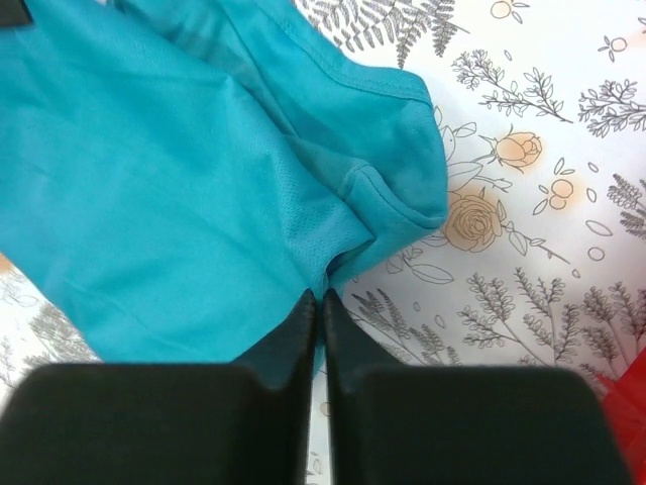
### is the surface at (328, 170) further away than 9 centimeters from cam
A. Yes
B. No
A. Yes

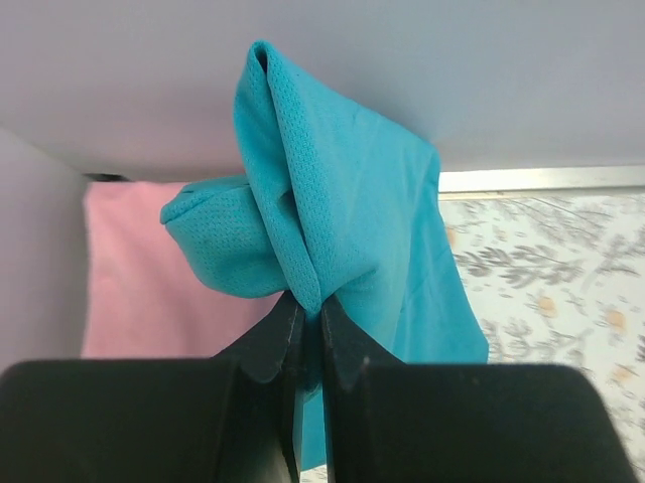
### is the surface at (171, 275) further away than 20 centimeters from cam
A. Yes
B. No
A. Yes

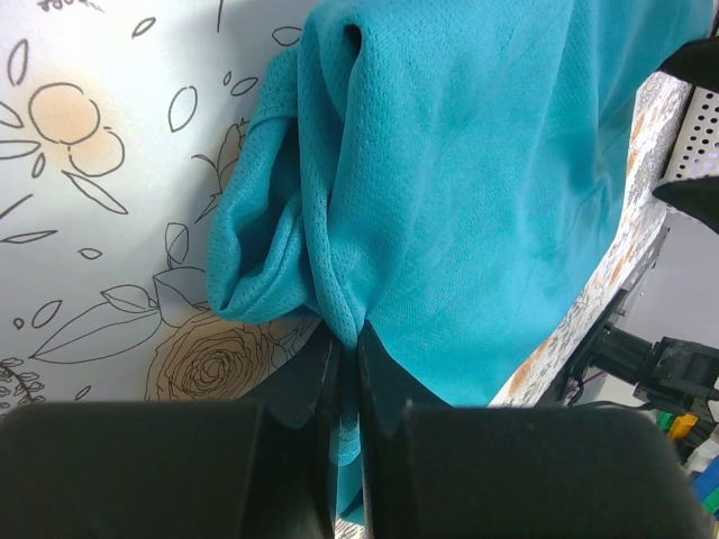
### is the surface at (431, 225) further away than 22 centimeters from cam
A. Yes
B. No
B. No

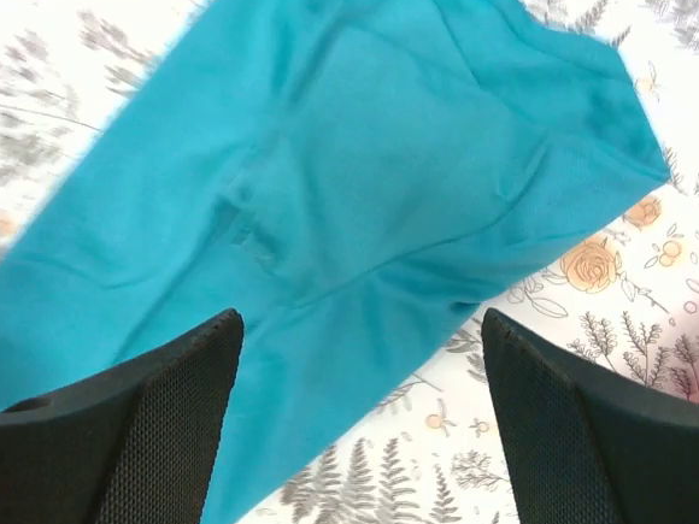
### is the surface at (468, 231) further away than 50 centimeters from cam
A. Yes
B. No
B. No

